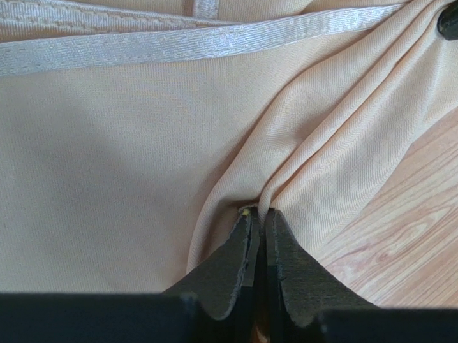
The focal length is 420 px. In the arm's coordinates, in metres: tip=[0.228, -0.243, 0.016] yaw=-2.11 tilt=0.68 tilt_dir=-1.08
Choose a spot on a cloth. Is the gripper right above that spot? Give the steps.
Cloth: at (118, 85)
Where the gripper would land: (251, 209)
Gap right in the picture ~ -0.045 m
Gap up in the picture ~ 0.049 m
Picture right, in the arm's axes = (cos(yaw), sin(yaw)) = (cos(-2.11), sin(-2.11)) = (-0.513, -0.858)
Picture up, in the arm's axes = (-sin(yaw), cos(yaw)) = (0.858, -0.513)
Move = gap right * picture right + gap up * picture up = -0.045 * (-0.513, -0.858) + 0.049 * (0.858, -0.513) = (0.065, 0.013) m
New position = tip + move = (0.228, -0.243) + (0.065, 0.013) = (0.293, -0.230) m
Distance to move = sqrt(0.065**2 + 0.013**2) = 0.066 m
Lined up (within 0.02 m)? 0.066 >= 0.02, so no
